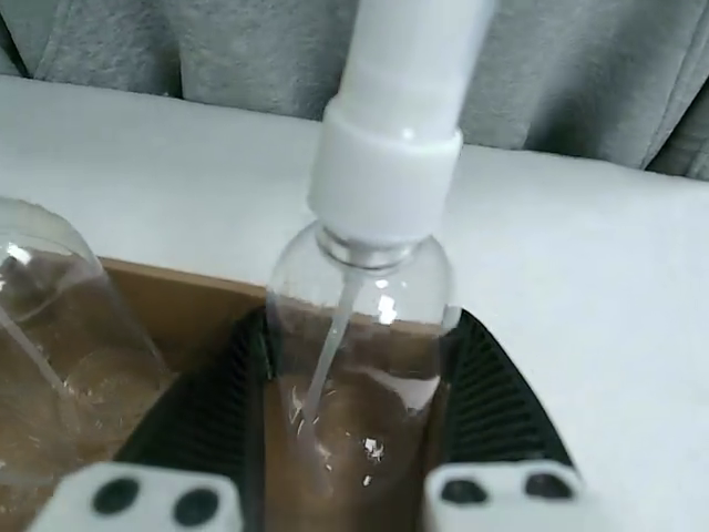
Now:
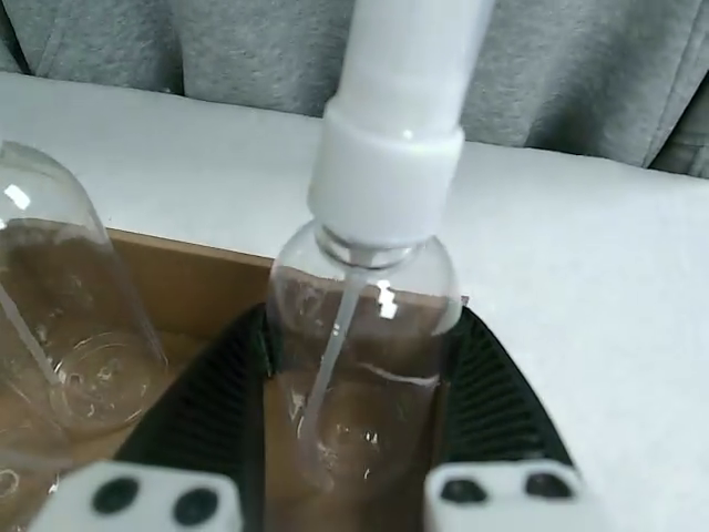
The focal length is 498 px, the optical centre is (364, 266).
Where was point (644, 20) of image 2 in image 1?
[643, 28]
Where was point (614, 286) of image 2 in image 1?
[606, 297]
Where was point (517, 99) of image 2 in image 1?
[516, 102]
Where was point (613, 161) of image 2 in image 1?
[611, 163]
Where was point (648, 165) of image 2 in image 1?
[646, 166]
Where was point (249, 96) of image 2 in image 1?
[247, 101]
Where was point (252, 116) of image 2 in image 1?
[249, 121]
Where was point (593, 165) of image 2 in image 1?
[591, 169]
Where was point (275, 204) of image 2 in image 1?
[272, 214]
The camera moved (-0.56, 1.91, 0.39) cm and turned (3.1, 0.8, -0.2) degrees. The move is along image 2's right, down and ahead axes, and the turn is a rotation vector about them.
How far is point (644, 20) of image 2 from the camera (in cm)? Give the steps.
In image 1: (643, 28)
Lens distortion: small
Corrected for the turn = (643, 28) rotated by (-3.1, -0.8, 0.2) degrees = (628, 63)
Shift in y = 63 - 20 = 43 px
Pixels from centre = 63 - 266 = -203 px
Depth = (focal length * move down - pixels from centre * move ahead) / shift = (498 * 1.91 - (-203) * 0.39) / 43 = (951.18 - (-79.17)) / 43 = 1030.35 / 43 = 24.0 cm
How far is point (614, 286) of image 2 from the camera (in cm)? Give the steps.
In image 1: (606, 297)
Lens distortion: small
Corrected for the turn = (606, 297) rotated by (-3.1, -0.8, 0.2) degrees = (598, 325)
Shift in y = 325 - 286 = 39 px
Pixels from centre = 325 - 266 = 59 px
Depth = (focal length * move down - pixels from centre * move ahead) / shift = (498 * 1.91 - 59 * 0.39) / 39 = (951.18 - 23.01) / 39 = 928.17 / 39 = 23.8 cm
